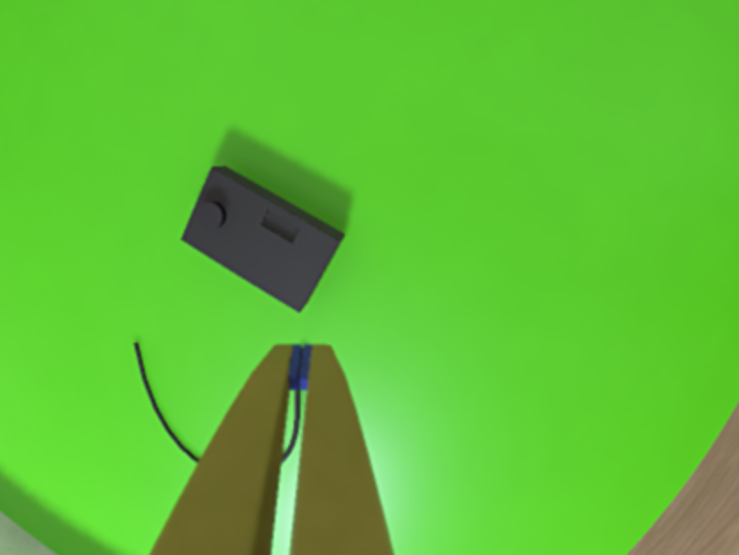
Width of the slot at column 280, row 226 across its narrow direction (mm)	10
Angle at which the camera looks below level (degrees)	73
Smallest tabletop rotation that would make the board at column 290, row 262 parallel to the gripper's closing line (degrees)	29
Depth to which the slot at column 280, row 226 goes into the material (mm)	3
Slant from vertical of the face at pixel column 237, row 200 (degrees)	90
